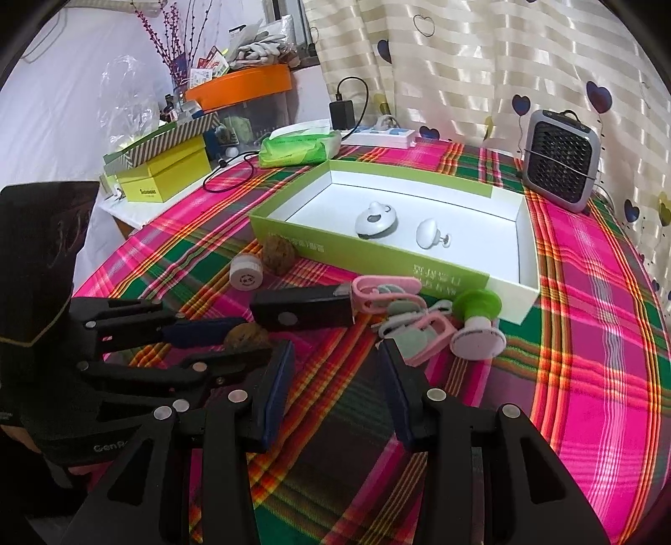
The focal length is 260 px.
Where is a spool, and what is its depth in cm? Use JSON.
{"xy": [245, 277], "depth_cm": 19.4}
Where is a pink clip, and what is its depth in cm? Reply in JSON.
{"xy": [364, 286], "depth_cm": 17.6}
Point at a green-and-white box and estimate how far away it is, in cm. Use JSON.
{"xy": [492, 252], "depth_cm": 20.1}
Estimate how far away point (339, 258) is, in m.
0.199
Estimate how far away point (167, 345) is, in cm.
17.2
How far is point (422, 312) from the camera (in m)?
0.153
